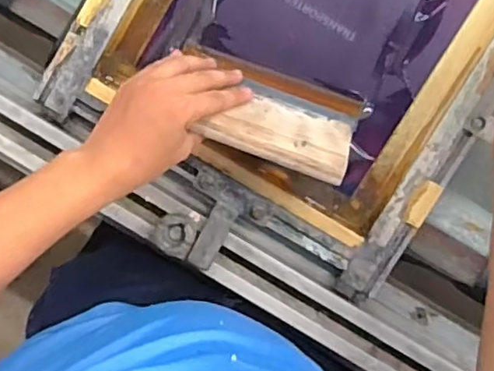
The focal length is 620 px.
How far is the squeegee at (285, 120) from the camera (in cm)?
58.2
